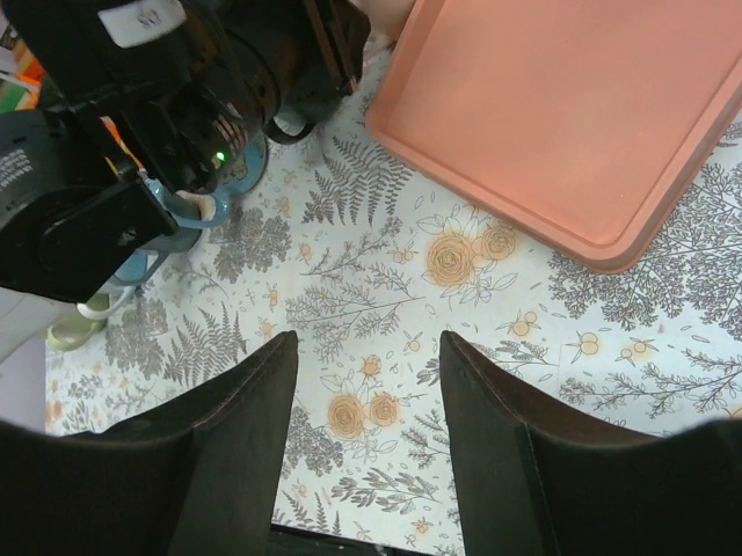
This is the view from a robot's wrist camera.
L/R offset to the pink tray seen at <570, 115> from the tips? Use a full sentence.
The left/right gap between the gripper fingers and the pink tray seen at <570, 115> measures 13.7 cm to the right.
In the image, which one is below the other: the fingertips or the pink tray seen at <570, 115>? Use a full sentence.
The fingertips appear below the pink tray seen at <570, 115> in the image.
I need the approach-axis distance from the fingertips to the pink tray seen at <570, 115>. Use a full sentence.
Only counting the approach direction, the pink tray seen at <570, 115> is forward of the fingertip plane by 20.7 cm.
